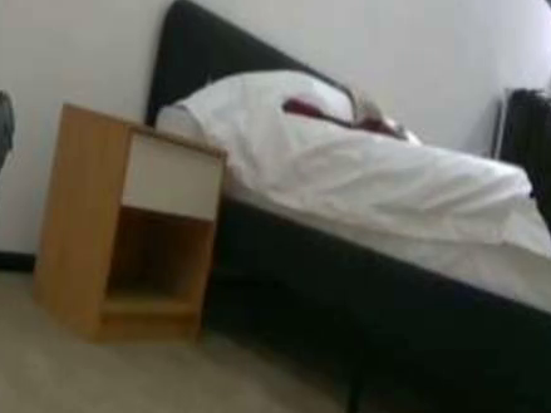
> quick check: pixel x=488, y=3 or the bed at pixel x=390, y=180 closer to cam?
The bed at pixel x=390, y=180.
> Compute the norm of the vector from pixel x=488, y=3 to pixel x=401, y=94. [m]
1.09 meters.
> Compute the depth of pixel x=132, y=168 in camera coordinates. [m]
1.45 meters.
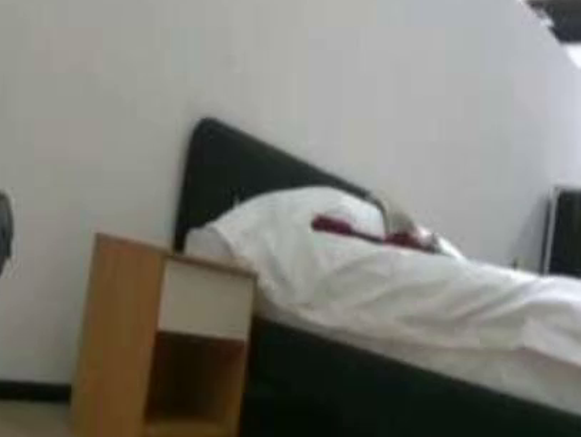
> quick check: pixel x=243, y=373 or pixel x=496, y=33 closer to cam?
Pixel x=243, y=373.
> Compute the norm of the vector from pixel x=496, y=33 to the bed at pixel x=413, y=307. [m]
2.50 meters.
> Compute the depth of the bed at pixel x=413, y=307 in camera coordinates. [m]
1.79 meters.
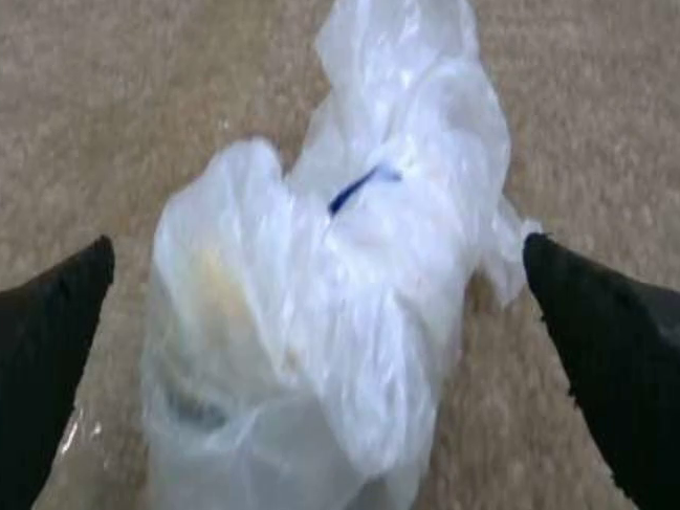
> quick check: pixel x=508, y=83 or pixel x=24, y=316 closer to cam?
Pixel x=24, y=316.
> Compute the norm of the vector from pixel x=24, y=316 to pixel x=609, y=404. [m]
0.11 meters.
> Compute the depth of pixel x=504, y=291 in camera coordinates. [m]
0.17 meters.
